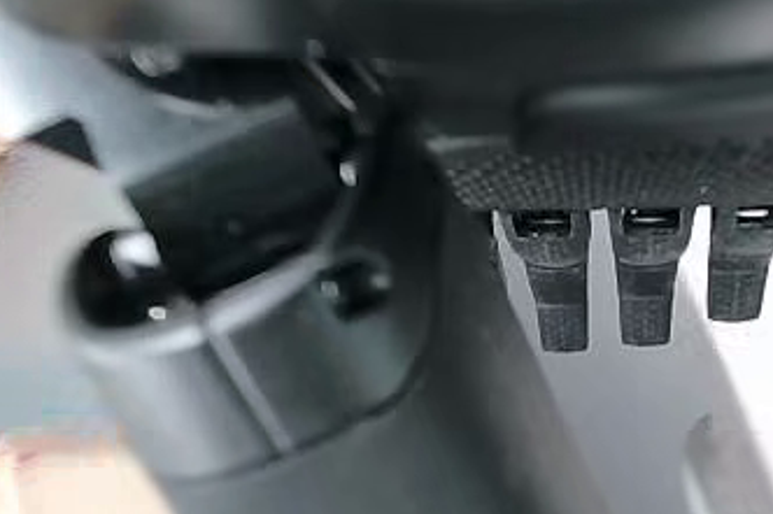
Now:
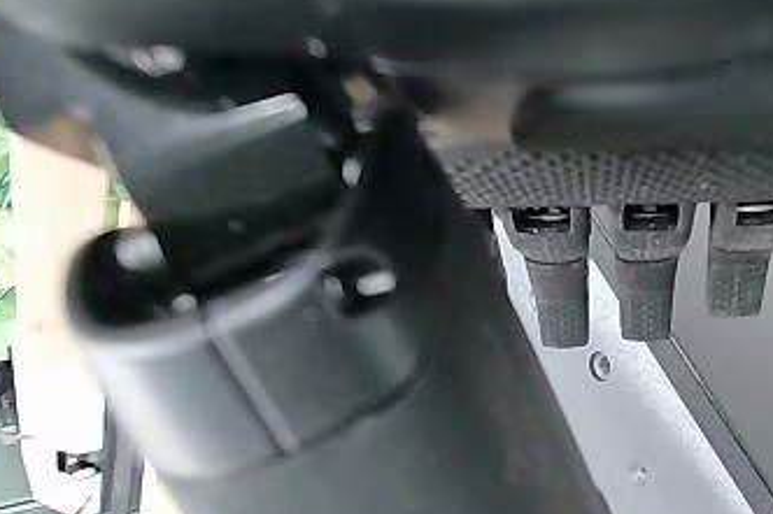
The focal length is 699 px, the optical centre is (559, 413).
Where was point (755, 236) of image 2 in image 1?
on the gripper
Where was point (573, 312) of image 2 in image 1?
on the gripper
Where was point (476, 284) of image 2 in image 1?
on the gripper
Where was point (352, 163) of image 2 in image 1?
on the gripper
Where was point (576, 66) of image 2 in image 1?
on the gripper
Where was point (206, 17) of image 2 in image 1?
on the gripper
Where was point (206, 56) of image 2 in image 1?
on the gripper
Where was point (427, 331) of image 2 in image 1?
on the gripper
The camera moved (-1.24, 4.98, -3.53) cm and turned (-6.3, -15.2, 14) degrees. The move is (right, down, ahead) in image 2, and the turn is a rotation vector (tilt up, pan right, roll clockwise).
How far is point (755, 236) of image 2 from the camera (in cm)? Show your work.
Same point in image 1: it moves with the camera, so can't triangulate
Depth by eye: about 12.8 cm
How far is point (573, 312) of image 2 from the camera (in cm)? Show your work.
Same point in image 1: it moves with the camera, so can't triangulate
Depth by eye: about 15.9 cm
